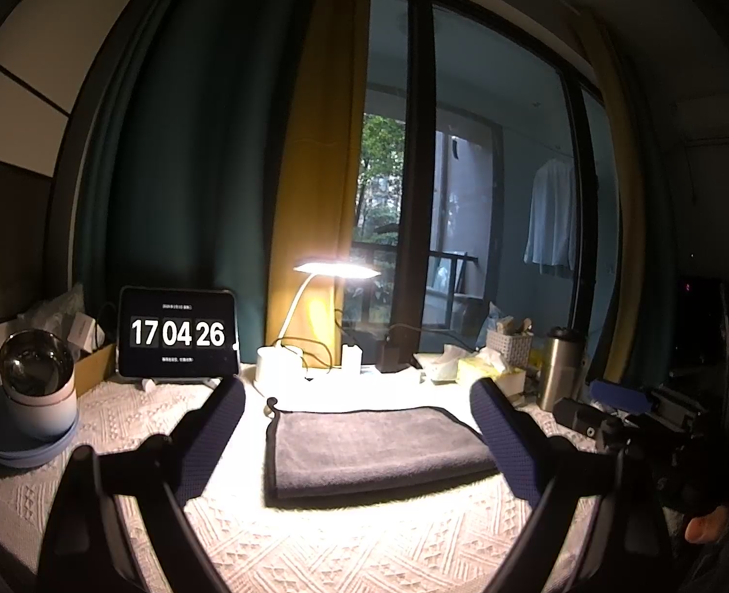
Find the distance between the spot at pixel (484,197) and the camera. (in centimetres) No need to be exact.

Roughly 241 centimetres.

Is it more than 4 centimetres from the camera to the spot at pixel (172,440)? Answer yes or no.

Yes.

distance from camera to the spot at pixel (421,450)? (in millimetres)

369 millimetres or so.

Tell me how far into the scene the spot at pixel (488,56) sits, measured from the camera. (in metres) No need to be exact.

It's 1.41 metres away.

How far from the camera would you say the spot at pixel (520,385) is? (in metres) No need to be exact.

The depth is 0.54 metres.

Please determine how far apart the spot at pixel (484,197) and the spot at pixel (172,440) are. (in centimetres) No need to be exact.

276 centimetres

